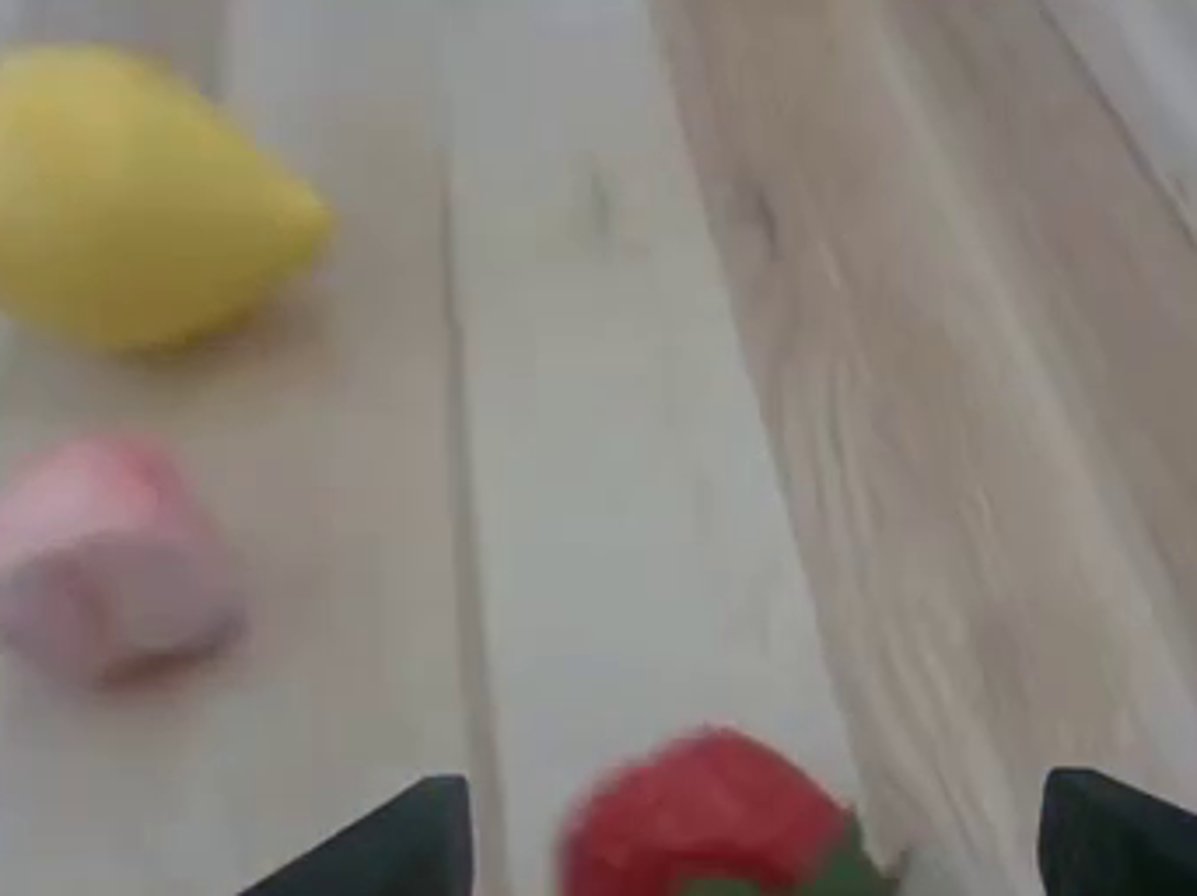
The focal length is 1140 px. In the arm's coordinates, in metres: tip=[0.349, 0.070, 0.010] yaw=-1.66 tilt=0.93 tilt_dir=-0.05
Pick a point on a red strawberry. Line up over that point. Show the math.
Red strawberry: pixel (712, 852)
Going straight down, the gripper lands at: (764, 812)
Error right in the picture ≈ -0.006 m
Error up in the picture ≈ -0.006 m
Picture right, in the arm's axes = (cos(yaw), sin(yaw)) = (cos(-1.66), sin(-1.66)) = (-0.089, -0.996)
Picture up, in the arm's axes = (-sin(yaw), cos(yaw)) = (0.996, -0.089)
Move = error right × picture right + error up × picture up = -0.006 × (-0.089, -0.996) + (-0.006) × (0.996, -0.089) = (-0.005, 0.007) m
Goal = tip + move = (0.349, 0.070) + (-0.005, 0.007) = (0.344, 0.077) m
Distance to move = √((-0.005)² + 0.007²) = 0.009 m
Lined up before the move (within 0.02 m)? 0.009 < 0.02, so yes
